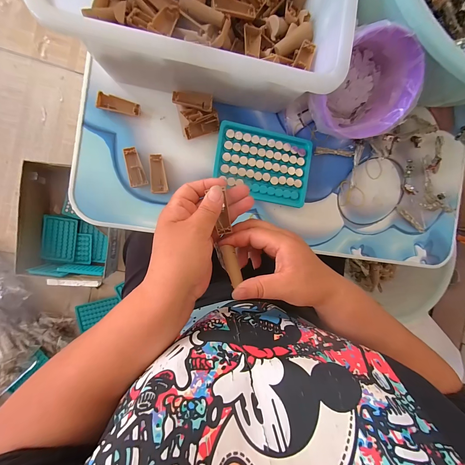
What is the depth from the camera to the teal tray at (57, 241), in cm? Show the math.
Edges: (59, 215), (59, 262)
True size parallel to the image plane ≈ 14.4 cm
Apparent size = 262 − 215 = 47 px
Focal length ≈ 240 px
Depth = focal length × true size ÷ apparent size = 240 × 14.4 ÷ 47 = 73.5 cm
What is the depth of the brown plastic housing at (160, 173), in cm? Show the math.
Edges: (157, 154), (160, 193)
True size parallel to the image plane ≈ 5.2 cm
Apparent size = √((160 − 157)² + (193 − 154)²) = 39 px
Depth = focal length × true size ÷ apparent size = 240 × 5.2 ÷ 39 = 32.0 cm
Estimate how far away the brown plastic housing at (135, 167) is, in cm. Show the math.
Edges: (131, 147), (139, 187)
True size parallel to the image plane ≈ 5.3 cm
Apparent size = √((139 − 131)² + (187 − 147)²) = 41 px
Depth = focal length × true size ÷ apparent size = 240 × 5.3 ÷ 41 = 31.0 cm
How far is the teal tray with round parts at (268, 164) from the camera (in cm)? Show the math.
Edges: (215, 154), (309, 174)
True size parallel to the image plane ≈ 13.3 cm
Apparent size = √((309 − 215)² + (174 − 154)²) = 96 px
Depth = focal length × true size ÷ apparent size = 240 × 13.3 ÷ 96 = 33.2 cm
